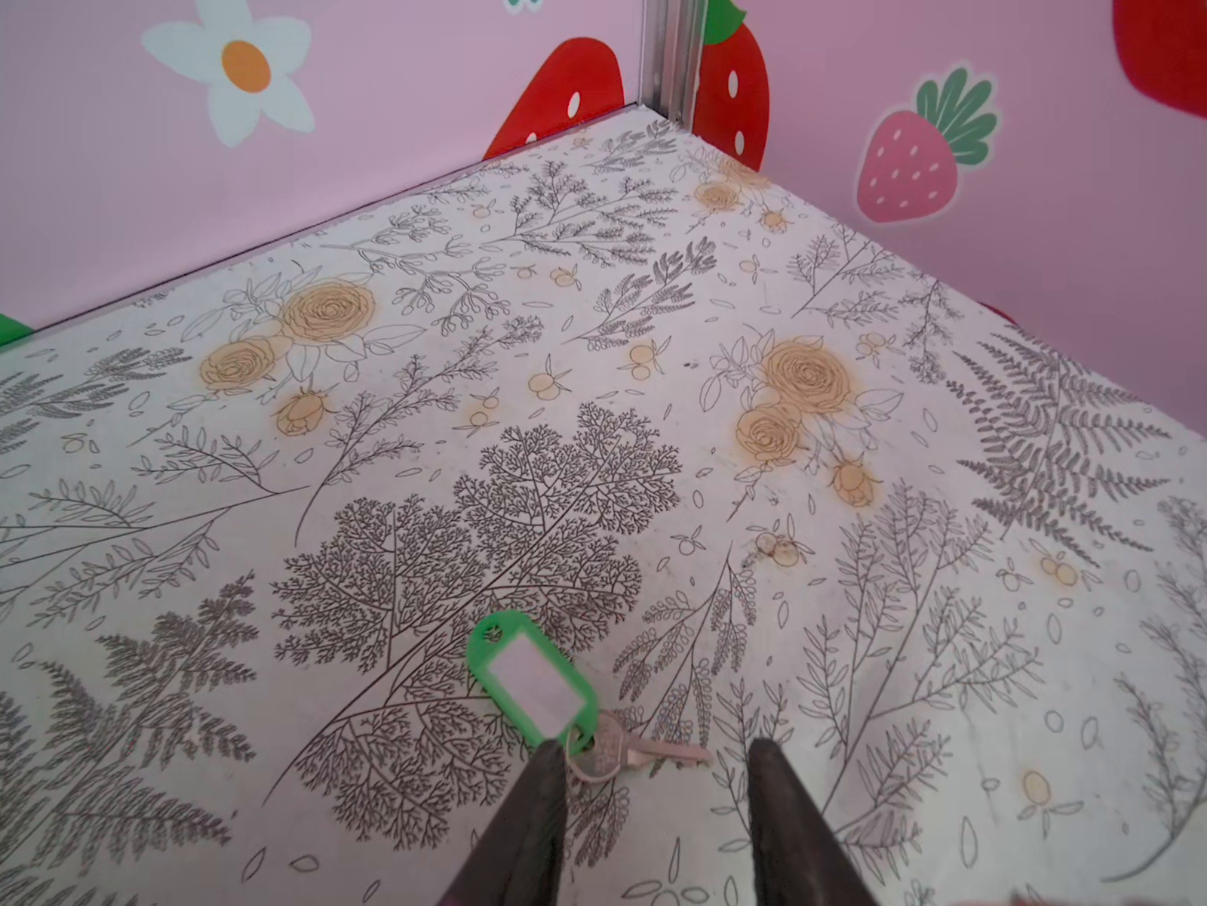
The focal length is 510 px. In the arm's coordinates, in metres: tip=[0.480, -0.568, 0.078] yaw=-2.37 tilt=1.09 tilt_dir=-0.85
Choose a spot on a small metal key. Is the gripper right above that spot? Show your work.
Small metal key: at (622, 750)
Spot straight below the gripper: (634, 803)
Error right in the image ≈ -0.004 m
Error up in the image ≈ 0.013 m
Image right, in the arm's axes = (cos(yaw), sin(yaw)) = (cos(-2.37), sin(-2.37)) = (-0.717, -0.697)
Image up, in the arm's axes = (-sin(yaw), cos(yaw)) = (0.697, -0.717)
Move = error right · image right + error up · image up = -0.004 · (-0.717, -0.697) + 0.013 · (0.697, -0.717) = (0.012, -0.007) m
New position = tip + move = (0.480, -0.568) + (0.012, -0.007) = (0.492, -0.575) m
Length of the move = √(0.012² + (-0.007)²) = 0.014 m
Lined up (within 0.02 m)? 0.014 < 0.02, so yes
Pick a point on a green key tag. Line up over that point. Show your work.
Green key tag: at (537, 687)
Spot straight below the gripper: (634, 803)
Error right in the image ≈ -0.030 m
Error up in the image ≈ 0.028 m
Image right, in the arm's axes = (cos(yaw), sin(yaw)) = (cos(-2.37), sin(-2.37)) = (-0.717, -0.697)
Image up, in the arm's axes = (-sin(yaw), cos(yaw)) = (0.697, -0.717)
Move = error right · image right + error up · image up = -0.030 · (-0.717, -0.697) + 0.028 · (0.697, -0.717) = (0.041, 0.001) m
New position = tip + move = (0.480, -0.568) + (0.041, 0.001) = (0.521, -0.567) m
Length of the move = √(0.041² + 0.001²) = 0.041 m
Lined up before moving (within 0.02 m)? 0.041 ≥ 0.02, so no
